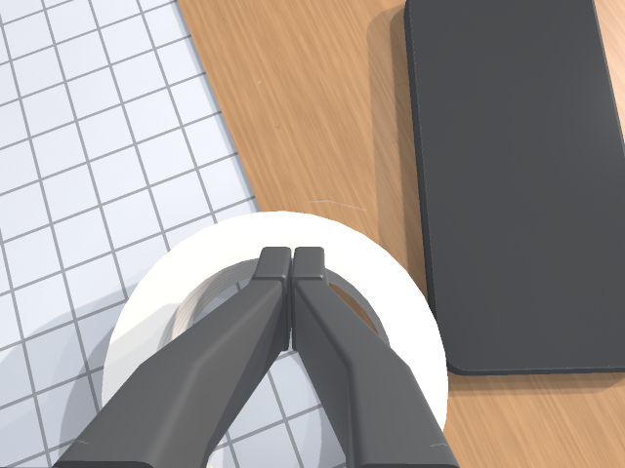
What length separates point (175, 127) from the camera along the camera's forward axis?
213mm

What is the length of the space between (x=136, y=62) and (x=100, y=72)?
0.054ft

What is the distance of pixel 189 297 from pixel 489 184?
115 mm

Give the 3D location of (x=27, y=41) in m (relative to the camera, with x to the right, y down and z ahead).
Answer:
(-0.128, -0.087, 0.230)

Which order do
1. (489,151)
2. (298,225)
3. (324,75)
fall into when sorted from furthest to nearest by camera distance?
(324,75) > (489,151) > (298,225)

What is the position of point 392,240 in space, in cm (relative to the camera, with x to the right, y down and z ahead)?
(3.0, 0.2, 19.2)

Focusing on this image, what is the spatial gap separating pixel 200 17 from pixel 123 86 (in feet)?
0.15

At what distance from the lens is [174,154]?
0.21 m

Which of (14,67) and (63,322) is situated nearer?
(63,322)

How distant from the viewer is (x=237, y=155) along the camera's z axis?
208 mm

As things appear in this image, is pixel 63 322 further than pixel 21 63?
No

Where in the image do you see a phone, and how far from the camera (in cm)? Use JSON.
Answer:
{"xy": [519, 184], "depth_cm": 18.7}

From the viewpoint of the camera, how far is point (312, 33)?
220mm

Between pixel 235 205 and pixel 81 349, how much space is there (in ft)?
0.26

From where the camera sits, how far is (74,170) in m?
0.21

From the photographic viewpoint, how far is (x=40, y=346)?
0.626 feet

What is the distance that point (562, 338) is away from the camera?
0.561 feet

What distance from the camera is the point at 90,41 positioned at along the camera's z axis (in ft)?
0.75
